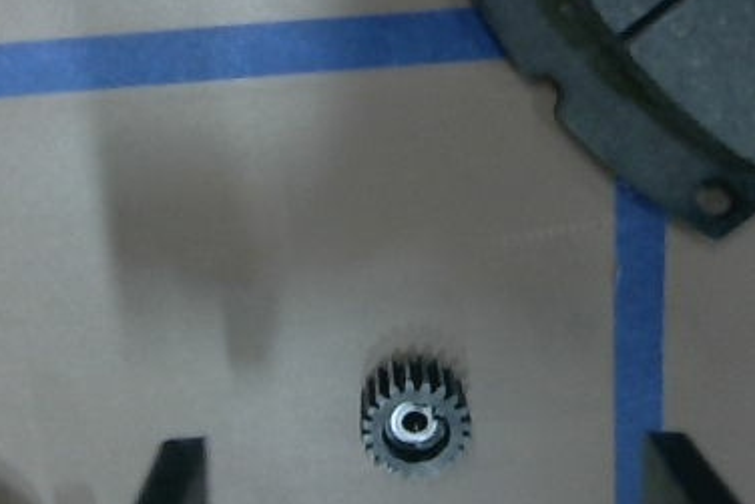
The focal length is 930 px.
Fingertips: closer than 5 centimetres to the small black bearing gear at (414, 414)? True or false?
true
